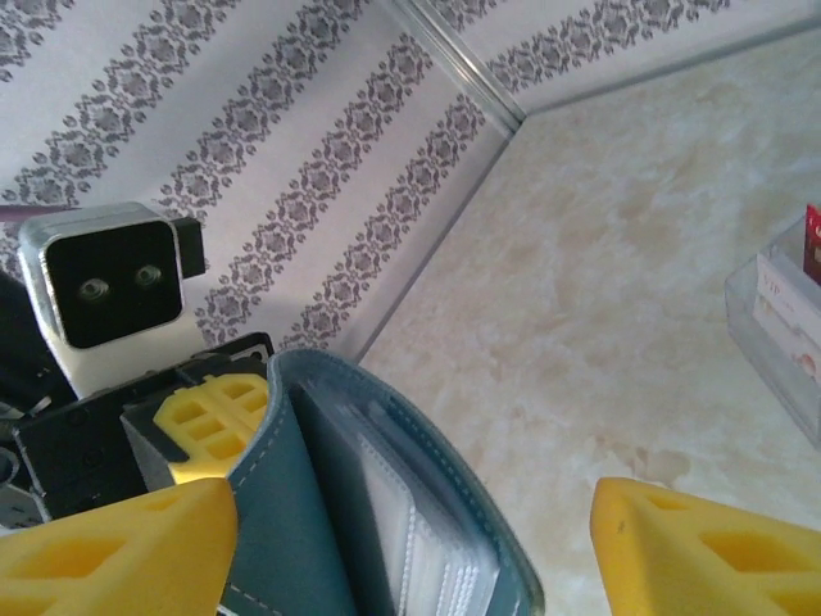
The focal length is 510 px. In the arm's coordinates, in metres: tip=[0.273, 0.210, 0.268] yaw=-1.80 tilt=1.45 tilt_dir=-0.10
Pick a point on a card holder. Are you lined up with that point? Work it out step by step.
Card holder: at (289, 570)
Going straight down, the gripper lands at: (414, 504)
Offset right in the image ≈ -0.036 m
Offset up in the image ≈ 0.000 m
Image right, in the arm's axes = (cos(yaw), sin(yaw)) = (cos(-1.80), sin(-1.80)) = (-0.227, -0.974)
Image up, in the arm's axes = (-sin(yaw), cos(yaw)) = (0.974, -0.227)
Move = offset right × image right + offset up × image up = -0.036 × (-0.227, -0.974) + 0.000 × (0.974, -0.227) = (0.008, 0.035) m
New position = tip + move = (0.273, 0.210) + (0.008, 0.035) = (0.281, 0.245) m
Length of the move = √(0.008² + 0.035²) = 0.036 m
Lined up (within 0.02 m)? 0.036 ≥ 0.02, so no
